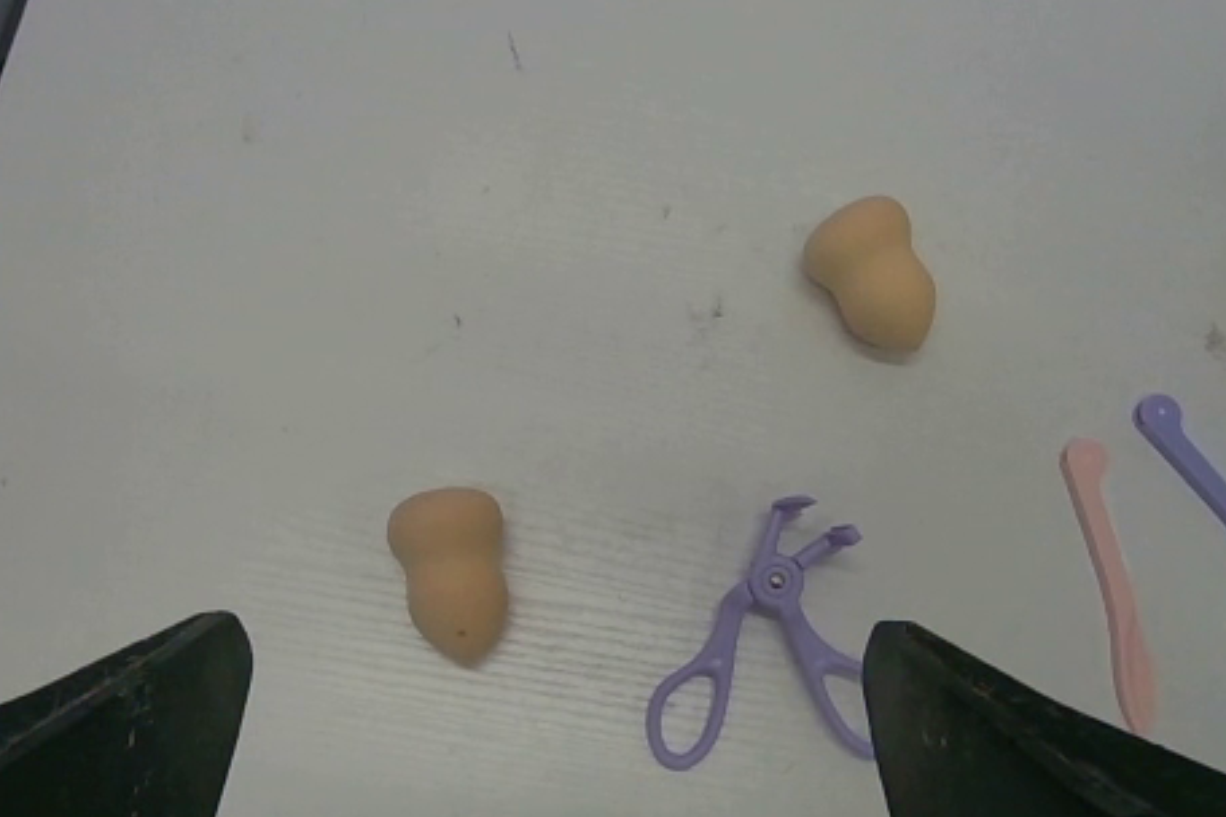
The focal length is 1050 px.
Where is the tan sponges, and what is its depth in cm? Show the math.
Pixel: (450, 568)
Edge pixels: (443, 491), (456, 662)
Apparent size = √((456 − 443)² + (662 − 491)²) = 171 px
True size ≈ 5.6 cm
Depth = focal length × true size ÷ apparent size = 1050 × 5.6 ÷ 171 = 34.4 cm
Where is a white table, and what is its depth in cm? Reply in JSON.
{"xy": [420, 76], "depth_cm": 40.8}
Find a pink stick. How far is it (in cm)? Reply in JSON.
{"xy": [1109, 587], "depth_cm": 36.8}
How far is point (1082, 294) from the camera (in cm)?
39.6
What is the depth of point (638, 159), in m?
0.40
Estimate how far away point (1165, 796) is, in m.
0.08
